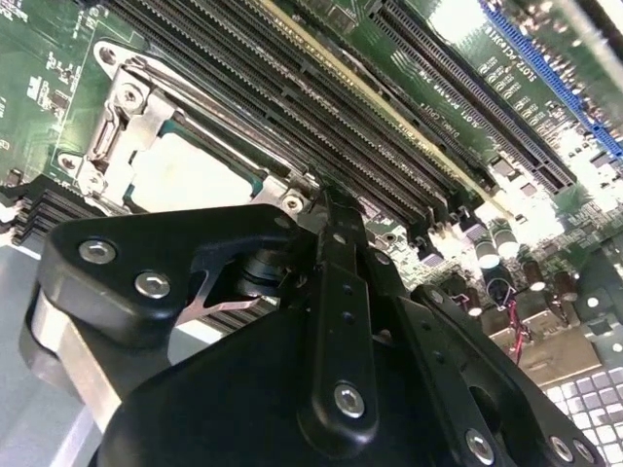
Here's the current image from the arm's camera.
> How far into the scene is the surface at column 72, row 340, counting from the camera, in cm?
Roughly 6.8 cm
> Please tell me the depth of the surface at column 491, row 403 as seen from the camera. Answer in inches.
Roughly 3.6 in
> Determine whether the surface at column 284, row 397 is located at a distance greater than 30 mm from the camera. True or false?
True
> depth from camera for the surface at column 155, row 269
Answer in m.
Roughly 0.074 m
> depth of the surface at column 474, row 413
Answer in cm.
Roughly 7.1 cm
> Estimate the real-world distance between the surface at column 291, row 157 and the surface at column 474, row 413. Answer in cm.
Roughly 10.4 cm
